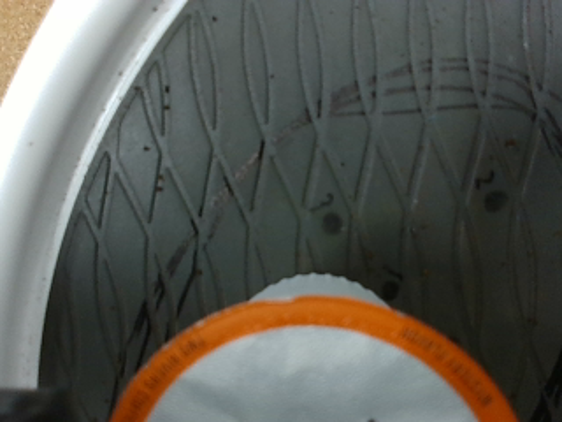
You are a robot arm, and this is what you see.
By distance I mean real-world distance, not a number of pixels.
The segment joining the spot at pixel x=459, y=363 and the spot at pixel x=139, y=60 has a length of 7.6 centimetres.
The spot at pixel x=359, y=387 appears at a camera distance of 6.1 centimetres.
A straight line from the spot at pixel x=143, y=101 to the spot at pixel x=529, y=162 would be 7.3 centimetres long.
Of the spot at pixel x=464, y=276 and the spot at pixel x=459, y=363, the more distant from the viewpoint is the spot at pixel x=464, y=276.
